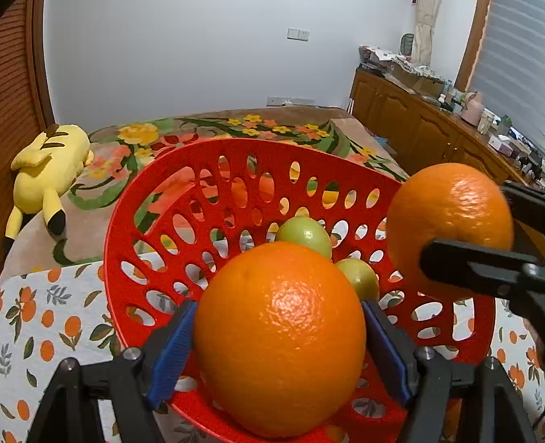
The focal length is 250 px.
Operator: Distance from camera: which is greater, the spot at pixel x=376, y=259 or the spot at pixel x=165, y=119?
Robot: the spot at pixel x=165, y=119
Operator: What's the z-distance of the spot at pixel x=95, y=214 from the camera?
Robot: ~22.7 in
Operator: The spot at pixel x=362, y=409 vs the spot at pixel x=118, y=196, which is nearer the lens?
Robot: the spot at pixel x=362, y=409
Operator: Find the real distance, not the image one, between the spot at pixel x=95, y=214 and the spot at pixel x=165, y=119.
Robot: ~26.3 in
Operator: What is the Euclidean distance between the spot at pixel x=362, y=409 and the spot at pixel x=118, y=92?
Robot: ~81.9 in
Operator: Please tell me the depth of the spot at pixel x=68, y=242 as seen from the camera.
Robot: ~18.9 in
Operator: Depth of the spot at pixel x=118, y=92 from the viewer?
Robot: ~55.3 in
